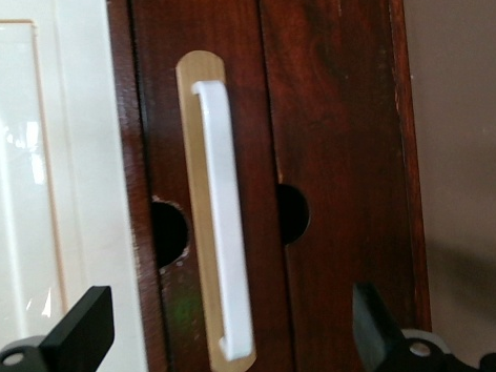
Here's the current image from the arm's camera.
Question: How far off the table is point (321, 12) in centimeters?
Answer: Around 6.4 centimetres

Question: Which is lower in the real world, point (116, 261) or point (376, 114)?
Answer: Point (376, 114)

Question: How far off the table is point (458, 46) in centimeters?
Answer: Around 0.0 centimetres

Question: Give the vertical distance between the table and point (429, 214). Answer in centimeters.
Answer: Around 0.0 centimetres

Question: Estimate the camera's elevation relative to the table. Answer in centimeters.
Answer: Around 19.6 centimetres

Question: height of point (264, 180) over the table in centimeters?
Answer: Around 11.8 centimetres

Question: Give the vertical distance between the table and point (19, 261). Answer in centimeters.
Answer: Around 26.5 centimetres

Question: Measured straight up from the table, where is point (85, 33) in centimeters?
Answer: Around 21.6 centimetres

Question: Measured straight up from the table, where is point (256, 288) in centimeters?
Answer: Around 13.2 centimetres

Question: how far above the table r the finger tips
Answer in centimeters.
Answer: Around 16.5 centimetres

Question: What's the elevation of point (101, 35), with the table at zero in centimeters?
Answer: Around 20.7 centimetres

